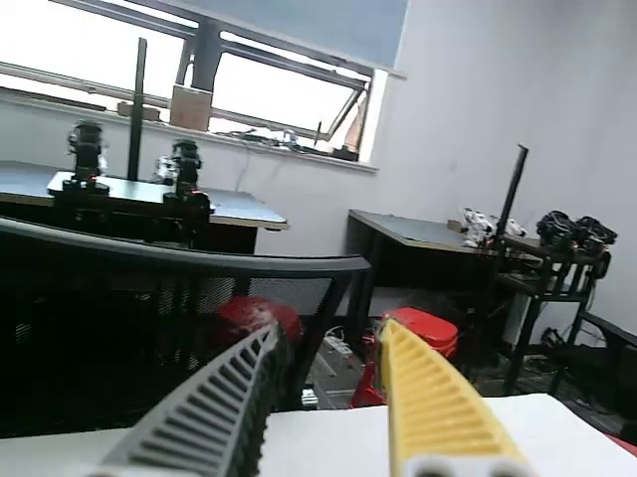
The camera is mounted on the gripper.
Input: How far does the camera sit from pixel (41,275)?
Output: 1.7 ft
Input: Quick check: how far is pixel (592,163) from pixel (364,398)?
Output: 7.1 ft
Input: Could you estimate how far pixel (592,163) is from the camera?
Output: 9.6 ft
